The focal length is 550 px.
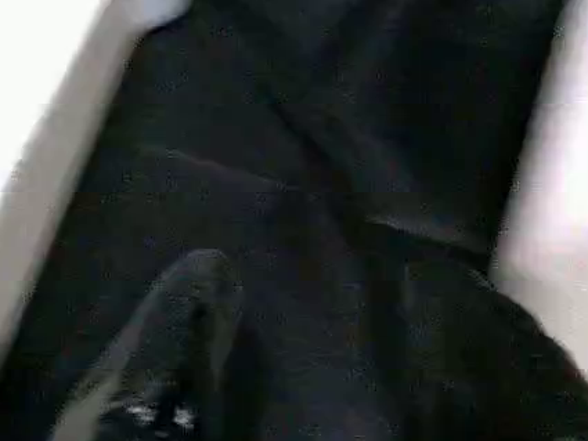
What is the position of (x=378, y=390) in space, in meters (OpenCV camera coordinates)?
(0.026, 0.053, 0.170)

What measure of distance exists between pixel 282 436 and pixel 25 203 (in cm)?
11.6

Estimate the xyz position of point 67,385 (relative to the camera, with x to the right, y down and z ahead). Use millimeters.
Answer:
(-71, 52, 168)

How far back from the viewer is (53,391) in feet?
0.548

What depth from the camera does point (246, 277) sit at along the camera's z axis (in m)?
0.193

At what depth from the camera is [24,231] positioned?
0.185 m

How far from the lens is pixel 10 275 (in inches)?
6.99

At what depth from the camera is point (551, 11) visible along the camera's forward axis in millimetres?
299

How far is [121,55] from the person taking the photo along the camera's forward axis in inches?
10.09

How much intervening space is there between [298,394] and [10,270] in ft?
0.337

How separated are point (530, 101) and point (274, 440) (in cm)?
19.3

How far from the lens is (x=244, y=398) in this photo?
167 mm

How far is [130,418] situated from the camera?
0.062 m

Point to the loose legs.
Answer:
(581,114)
